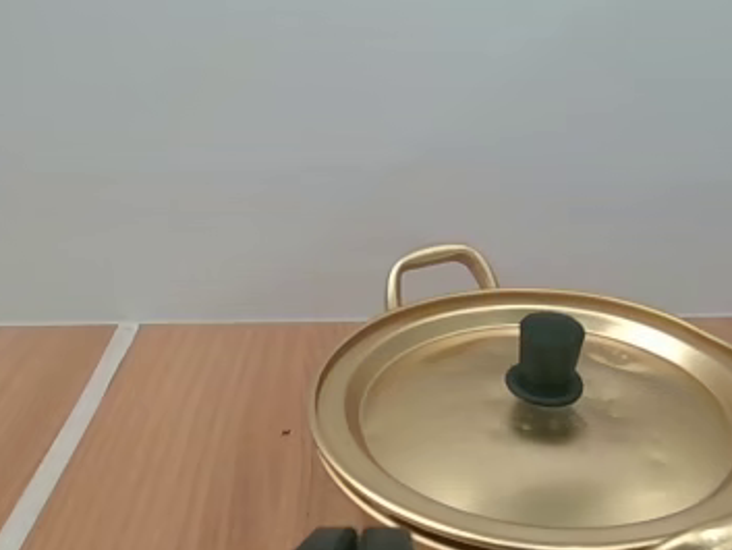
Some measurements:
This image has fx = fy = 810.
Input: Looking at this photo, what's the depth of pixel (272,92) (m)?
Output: 0.441 m
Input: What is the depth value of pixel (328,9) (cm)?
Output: 42.3 cm
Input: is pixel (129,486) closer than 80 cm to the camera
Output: yes
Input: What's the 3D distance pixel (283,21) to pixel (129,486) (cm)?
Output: 23.8 cm
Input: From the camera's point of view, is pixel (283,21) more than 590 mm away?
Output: no
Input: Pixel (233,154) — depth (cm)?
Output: 45.6 cm
